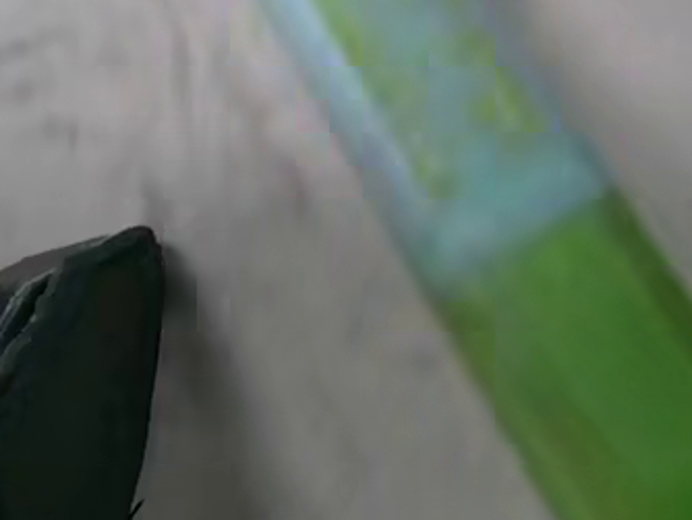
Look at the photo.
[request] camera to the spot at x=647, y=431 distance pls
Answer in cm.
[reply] Its depth is about 8.8 centimeters.
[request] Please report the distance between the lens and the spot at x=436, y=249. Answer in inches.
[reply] Around 3.7 inches.
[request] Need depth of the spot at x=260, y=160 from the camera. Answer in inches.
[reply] Looks like 4.1 inches.
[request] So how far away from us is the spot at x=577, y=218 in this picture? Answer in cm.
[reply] Close to 9.2 centimeters.
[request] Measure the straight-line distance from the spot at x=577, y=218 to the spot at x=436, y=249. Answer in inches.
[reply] The distance is about 0.6 inches.
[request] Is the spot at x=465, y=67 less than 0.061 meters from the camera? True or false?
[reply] False.
